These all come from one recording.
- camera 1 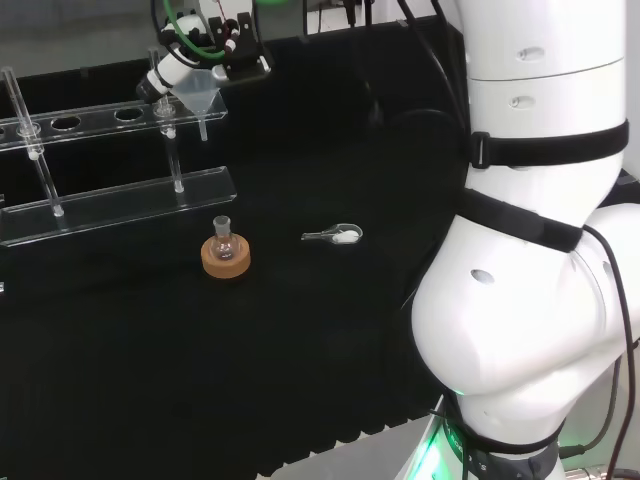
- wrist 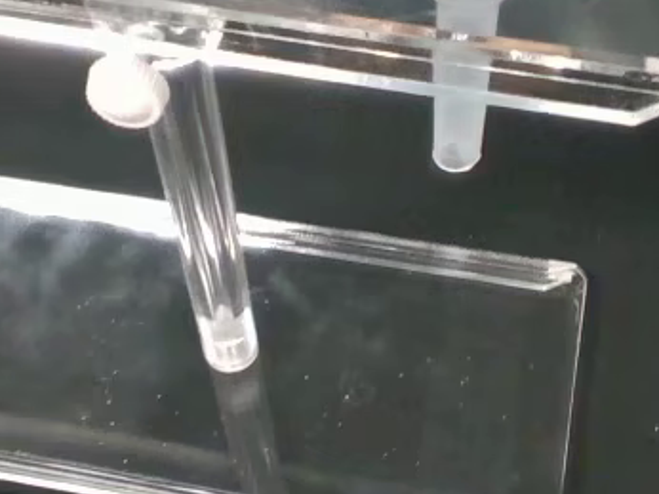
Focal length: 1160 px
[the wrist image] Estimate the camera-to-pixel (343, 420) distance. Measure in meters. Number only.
0.331
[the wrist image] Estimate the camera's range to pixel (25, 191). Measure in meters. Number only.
0.383
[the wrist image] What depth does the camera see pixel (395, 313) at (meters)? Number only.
0.351
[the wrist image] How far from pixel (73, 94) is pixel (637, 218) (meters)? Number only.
0.194
